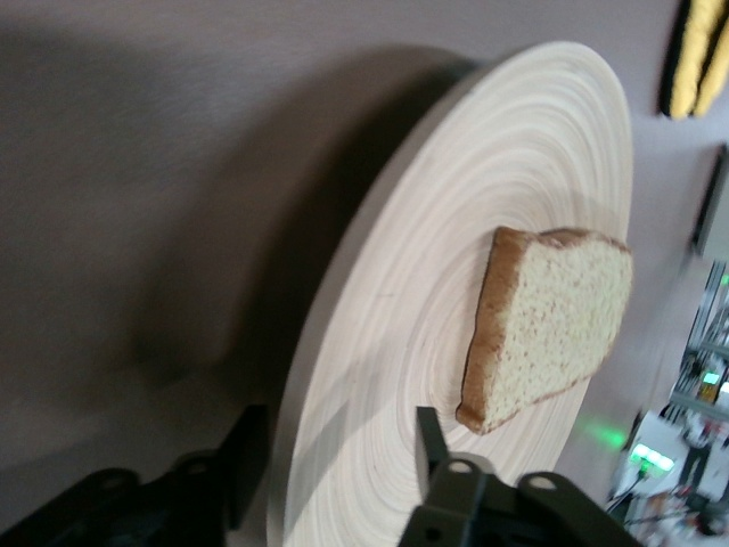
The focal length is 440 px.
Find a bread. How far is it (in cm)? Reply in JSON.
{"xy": [555, 291], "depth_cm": 25.4}
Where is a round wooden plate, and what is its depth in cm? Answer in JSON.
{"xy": [525, 148], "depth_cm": 20.6}
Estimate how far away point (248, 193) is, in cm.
13.7
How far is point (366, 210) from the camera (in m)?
0.119
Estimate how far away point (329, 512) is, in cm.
16.4
